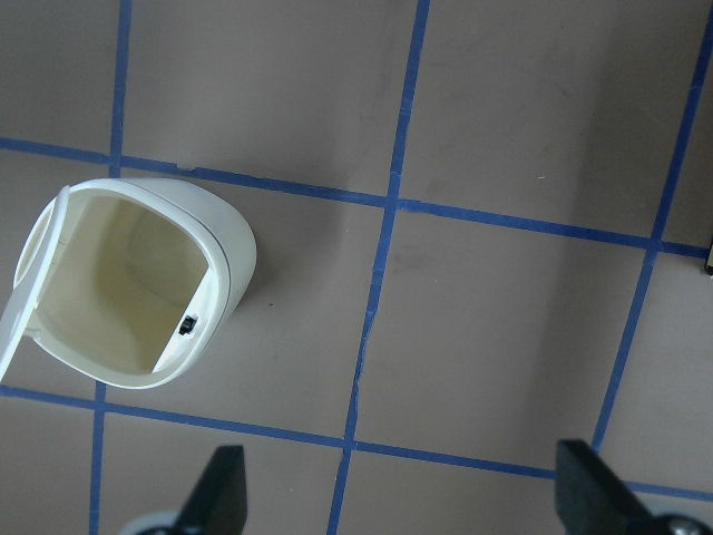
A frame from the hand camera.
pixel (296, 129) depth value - 0.441 metres
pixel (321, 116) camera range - 0.438 metres
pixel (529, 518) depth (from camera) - 0.520 metres
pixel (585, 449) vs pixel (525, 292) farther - pixel (525, 292)
